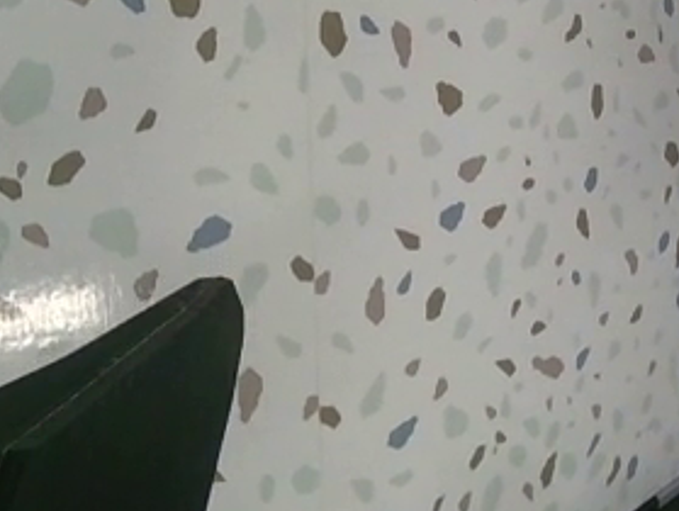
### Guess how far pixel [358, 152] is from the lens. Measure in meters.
0.410

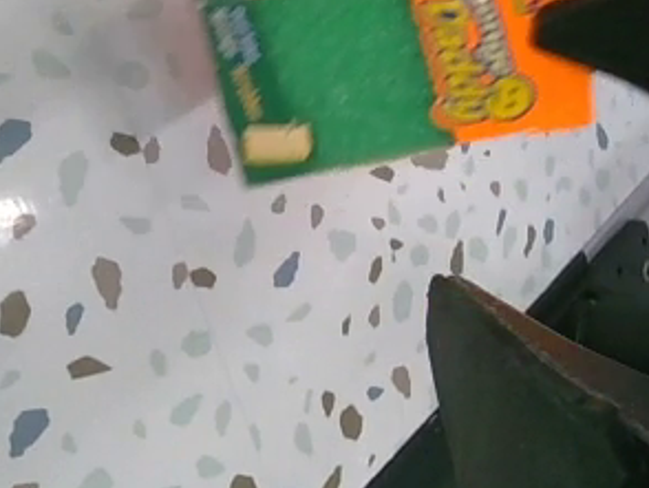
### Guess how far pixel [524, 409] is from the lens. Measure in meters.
0.110

